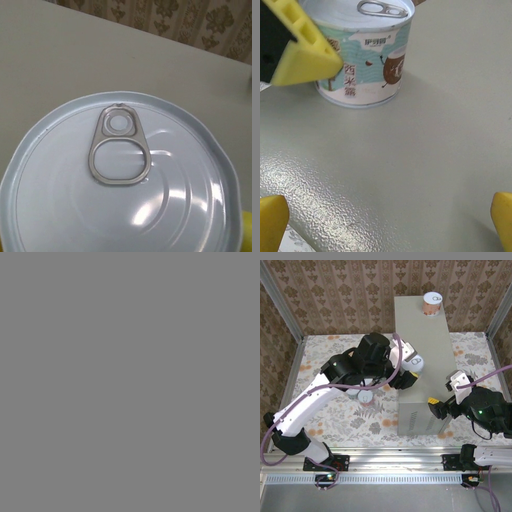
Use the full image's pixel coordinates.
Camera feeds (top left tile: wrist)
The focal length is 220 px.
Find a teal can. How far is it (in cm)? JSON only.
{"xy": [119, 191], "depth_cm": 7.1}
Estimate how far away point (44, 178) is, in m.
0.073
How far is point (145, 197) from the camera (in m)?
0.070
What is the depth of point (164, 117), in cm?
8.6
